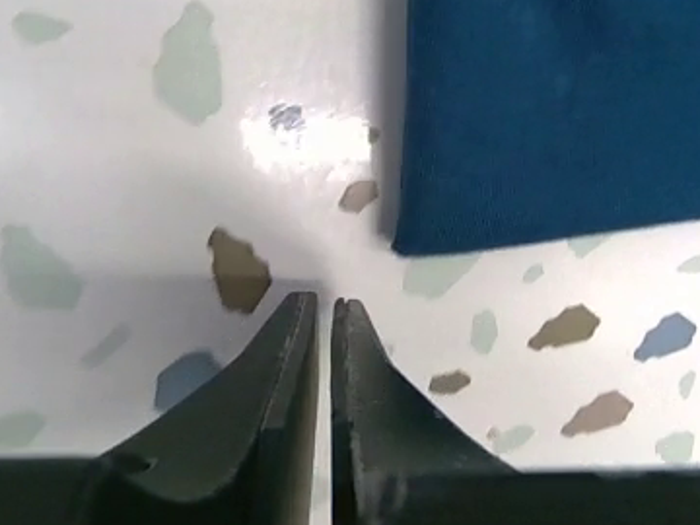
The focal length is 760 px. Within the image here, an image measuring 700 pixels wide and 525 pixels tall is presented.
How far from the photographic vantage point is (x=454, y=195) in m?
0.149

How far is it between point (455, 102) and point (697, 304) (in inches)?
3.80

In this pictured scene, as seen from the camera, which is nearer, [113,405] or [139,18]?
[139,18]

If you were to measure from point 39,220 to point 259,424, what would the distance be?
0.230 ft

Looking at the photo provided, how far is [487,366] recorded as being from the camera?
7.12 inches

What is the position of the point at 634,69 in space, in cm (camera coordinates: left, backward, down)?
(-5.8, -14.9, -3.9)

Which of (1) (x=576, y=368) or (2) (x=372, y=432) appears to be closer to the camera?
(2) (x=372, y=432)

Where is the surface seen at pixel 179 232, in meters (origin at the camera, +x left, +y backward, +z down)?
(0.032, -0.144, -0.006)

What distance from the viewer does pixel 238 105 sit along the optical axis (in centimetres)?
13.7

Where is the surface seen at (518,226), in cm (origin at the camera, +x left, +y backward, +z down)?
(-3.5, -15.7, -0.8)

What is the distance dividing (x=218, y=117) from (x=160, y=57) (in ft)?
0.049

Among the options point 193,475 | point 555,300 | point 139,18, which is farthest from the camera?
point 555,300

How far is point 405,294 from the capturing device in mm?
165

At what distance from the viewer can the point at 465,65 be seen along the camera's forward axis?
0.455 feet

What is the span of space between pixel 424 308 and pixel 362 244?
2.3 cm

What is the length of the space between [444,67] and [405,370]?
7.0 centimetres

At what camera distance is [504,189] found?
0.500 ft

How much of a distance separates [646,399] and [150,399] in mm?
127

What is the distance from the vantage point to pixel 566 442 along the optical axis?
0.199 metres

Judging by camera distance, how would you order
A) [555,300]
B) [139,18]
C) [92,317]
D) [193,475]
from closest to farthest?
[193,475] < [139,18] < [92,317] < [555,300]

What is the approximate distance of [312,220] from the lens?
0.497ft

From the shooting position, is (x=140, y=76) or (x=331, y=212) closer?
(x=140, y=76)

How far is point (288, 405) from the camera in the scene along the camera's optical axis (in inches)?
3.69
